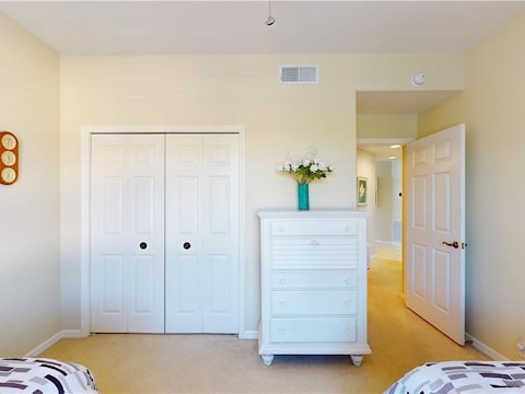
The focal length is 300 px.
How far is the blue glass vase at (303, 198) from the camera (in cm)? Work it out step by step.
Opposite edges: (302, 182), (303, 210)
Actual span ~ 25.3 cm
Span in pixels = sqrt((303 - 302)**2 + (210 - 182)**2) = 28 px
Depth = focal length * actual span / span in pixels = 300 * 25.3 / 28 = 271.1 cm
